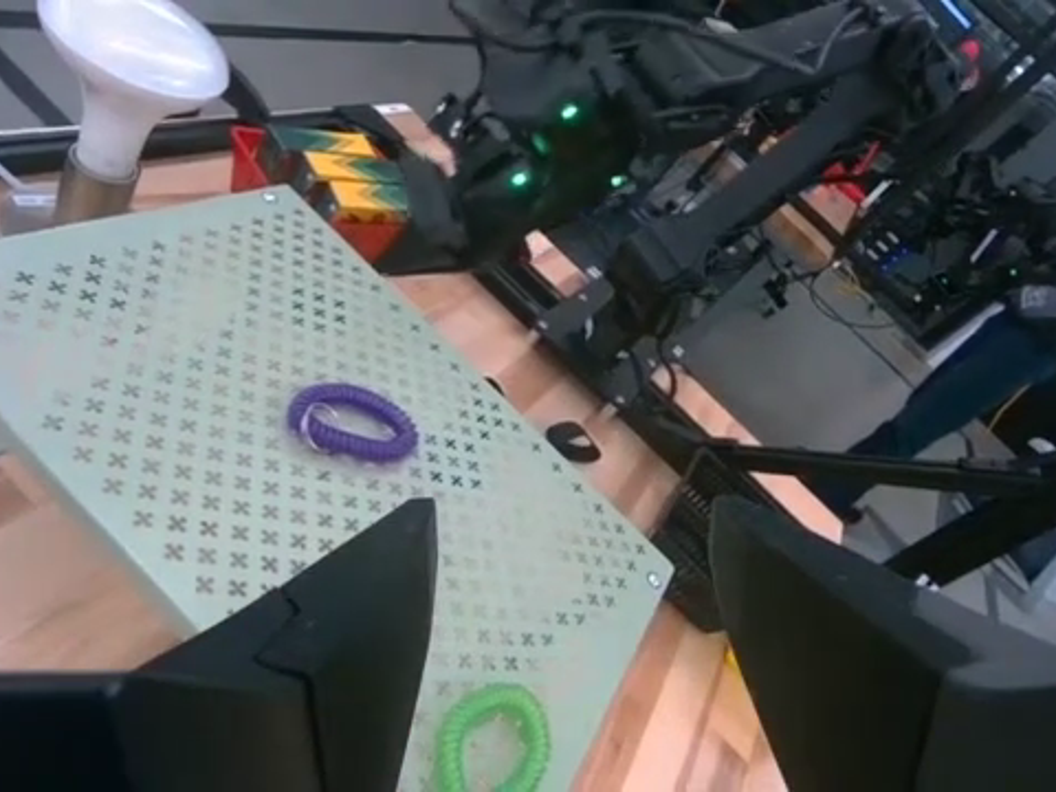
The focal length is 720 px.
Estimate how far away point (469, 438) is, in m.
0.373
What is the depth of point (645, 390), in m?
0.756
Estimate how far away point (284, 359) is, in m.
0.335
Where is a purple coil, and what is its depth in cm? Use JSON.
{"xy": [324, 397], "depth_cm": 32.3}
